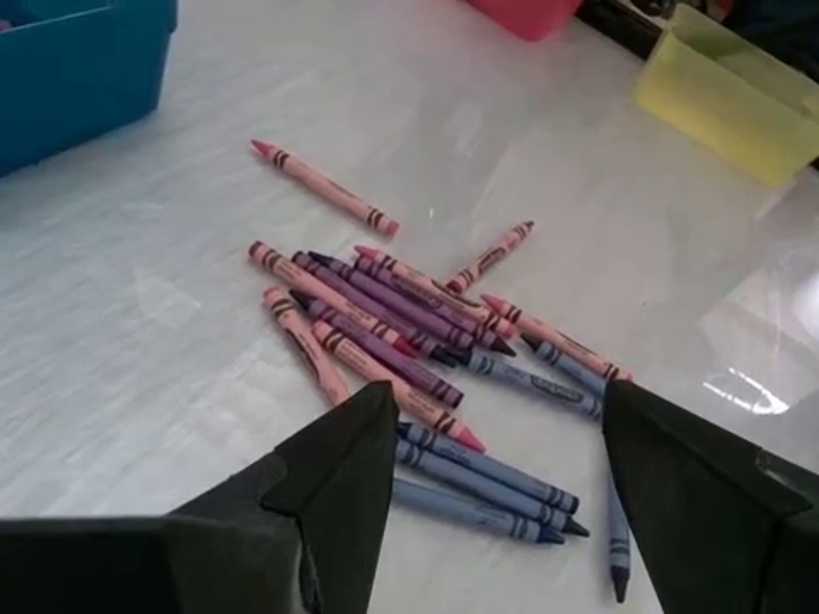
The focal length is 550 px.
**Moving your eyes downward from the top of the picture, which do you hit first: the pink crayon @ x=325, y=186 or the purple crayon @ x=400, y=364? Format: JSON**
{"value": "the pink crayon"}

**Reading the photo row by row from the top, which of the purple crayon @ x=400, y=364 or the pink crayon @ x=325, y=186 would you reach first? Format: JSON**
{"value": "the pink crayon"}

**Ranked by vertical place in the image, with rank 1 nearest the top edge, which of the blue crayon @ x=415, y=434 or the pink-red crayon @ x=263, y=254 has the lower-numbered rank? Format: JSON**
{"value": "the pink-red crayon"}

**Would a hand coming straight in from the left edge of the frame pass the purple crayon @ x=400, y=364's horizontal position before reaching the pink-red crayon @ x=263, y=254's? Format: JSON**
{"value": "no"}

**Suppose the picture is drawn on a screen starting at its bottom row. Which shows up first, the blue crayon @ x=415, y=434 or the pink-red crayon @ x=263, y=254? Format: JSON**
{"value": "the blue crayon"}

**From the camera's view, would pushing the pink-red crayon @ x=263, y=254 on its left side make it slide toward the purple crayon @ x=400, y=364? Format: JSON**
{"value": "yes"}

